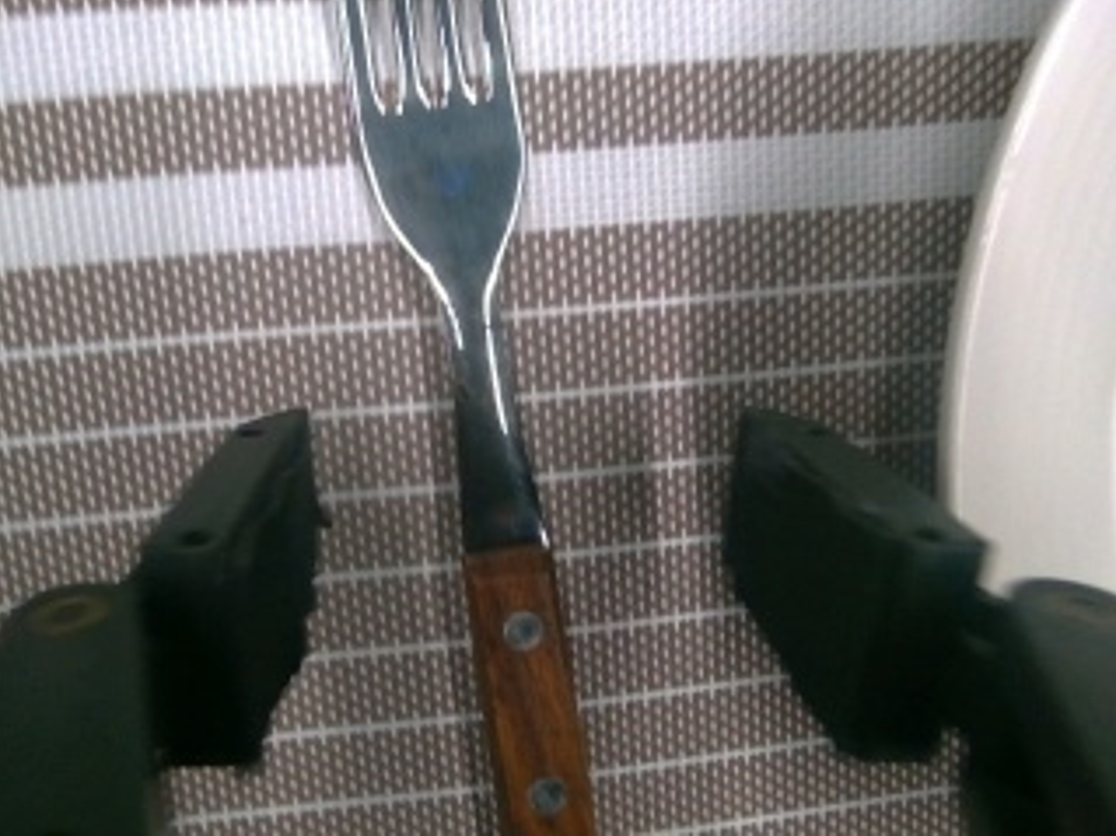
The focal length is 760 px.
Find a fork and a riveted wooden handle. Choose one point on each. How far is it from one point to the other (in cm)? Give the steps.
Fork: at (439, 138), depth ≈ 10.9 cm
Riveted wooden handle: at (533, 722), depth ≈ 9.3 cm
Difference across the image ≈ 7.8 cm
Depth difference = 10.9 − 9.3 = 1.6 cm
Straight-line distance = √(difference across the image² + depth difference²) = √(7.8² + 1.6²) = 8.0 cm
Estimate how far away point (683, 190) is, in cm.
11.4
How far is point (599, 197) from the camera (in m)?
0.113
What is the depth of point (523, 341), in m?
0.115
